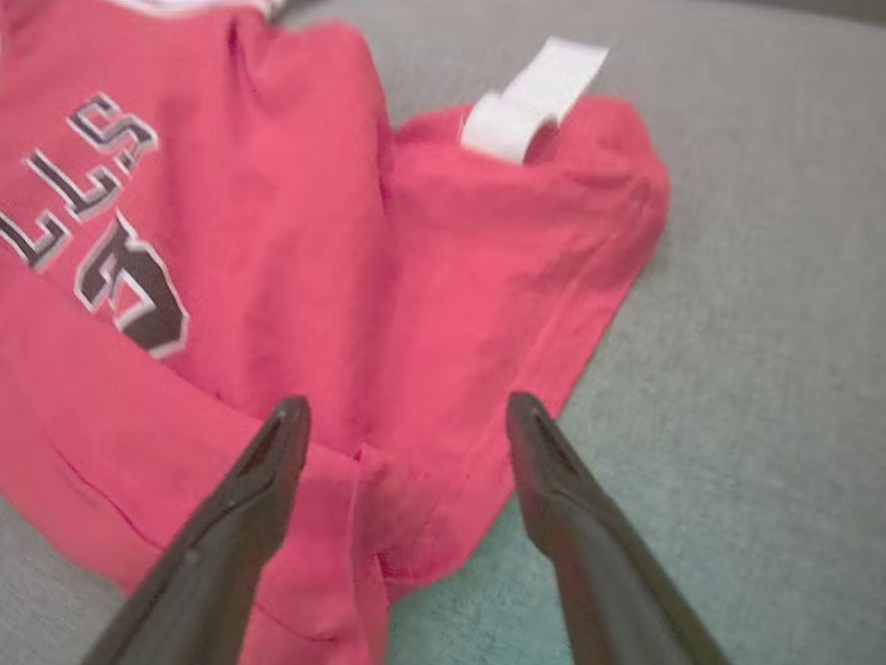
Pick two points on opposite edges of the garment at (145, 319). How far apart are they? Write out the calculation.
Actual size ≈ 21.3 cm
Opposite edges: (15, 505), (348, 29)
Size in the image = √((348 − 15)² + (505 − 29)²) = 581 px
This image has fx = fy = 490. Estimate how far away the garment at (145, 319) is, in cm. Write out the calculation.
Distance = focal length × actual size ÷ size in the image = 490 × 21.3 ÷ 581 = 18.0 cm
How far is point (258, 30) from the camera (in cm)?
22.3
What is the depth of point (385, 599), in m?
0.132
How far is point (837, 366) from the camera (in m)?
0.146
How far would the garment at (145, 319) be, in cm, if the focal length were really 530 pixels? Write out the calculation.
Distance = focal length × actual size ÷ size in the image = 530 × 21.3 ÷ 581 = 19.4 cm
